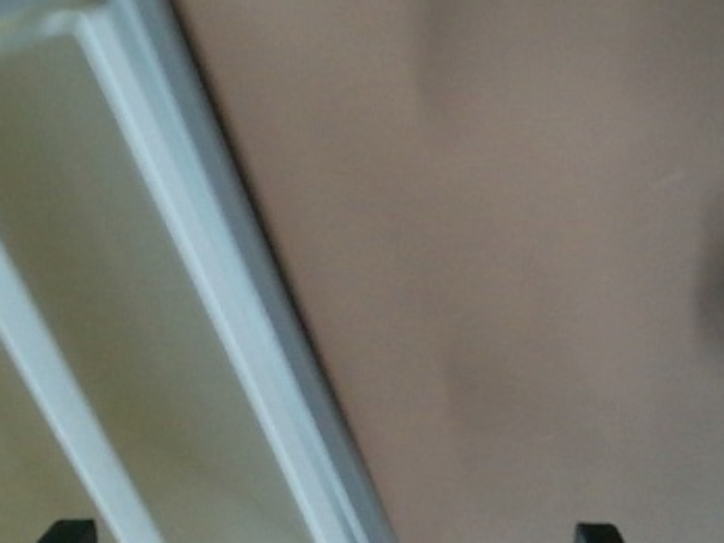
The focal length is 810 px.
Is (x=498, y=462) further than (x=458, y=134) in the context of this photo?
Yes

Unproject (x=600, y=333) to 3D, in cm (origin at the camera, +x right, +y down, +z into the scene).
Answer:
(5.5, 1.4, 18.4)

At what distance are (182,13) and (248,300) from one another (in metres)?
0.10

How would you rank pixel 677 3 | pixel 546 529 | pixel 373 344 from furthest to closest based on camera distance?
1. pixel 373 344
2. pixel 546 529
3. pixel 677 3

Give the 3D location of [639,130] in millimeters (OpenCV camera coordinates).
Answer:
(53, -27, 150)

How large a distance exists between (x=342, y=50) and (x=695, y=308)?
0.11 m

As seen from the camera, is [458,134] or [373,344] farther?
[373,344]

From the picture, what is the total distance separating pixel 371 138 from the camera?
0.716 ft

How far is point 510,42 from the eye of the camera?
165 millimetres

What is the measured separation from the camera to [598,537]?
0.14 m

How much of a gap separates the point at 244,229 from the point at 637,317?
161mm

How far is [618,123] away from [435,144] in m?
0.06

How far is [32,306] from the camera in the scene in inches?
9.70

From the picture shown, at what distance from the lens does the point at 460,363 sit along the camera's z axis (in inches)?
9.31

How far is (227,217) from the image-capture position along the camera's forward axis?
0.951 feet

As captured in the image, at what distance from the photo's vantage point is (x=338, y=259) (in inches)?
10.40

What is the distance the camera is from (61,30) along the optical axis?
264 mm

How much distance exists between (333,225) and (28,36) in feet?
0.38

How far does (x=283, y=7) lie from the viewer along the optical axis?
0.22 meters

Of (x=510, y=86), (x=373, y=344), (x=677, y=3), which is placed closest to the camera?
(x=677, y=3)

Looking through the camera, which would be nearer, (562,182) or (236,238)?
(562,182)

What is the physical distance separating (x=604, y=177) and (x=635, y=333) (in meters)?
0.04

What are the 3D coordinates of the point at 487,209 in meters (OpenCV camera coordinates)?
(0.031, -0.015, 0.195)
